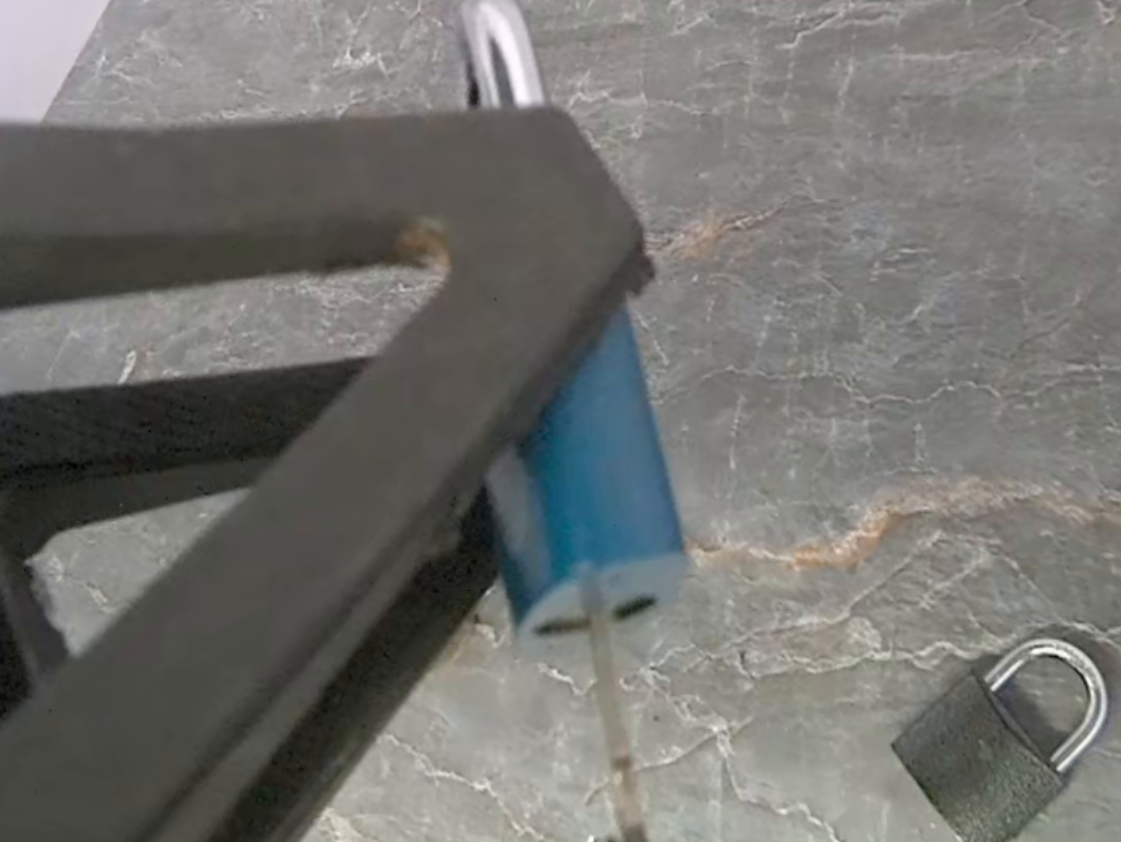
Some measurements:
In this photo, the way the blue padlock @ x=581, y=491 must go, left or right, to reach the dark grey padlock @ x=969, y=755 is right.
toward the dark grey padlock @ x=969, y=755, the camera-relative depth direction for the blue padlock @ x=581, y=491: farther
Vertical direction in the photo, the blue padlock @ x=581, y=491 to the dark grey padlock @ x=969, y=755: down.
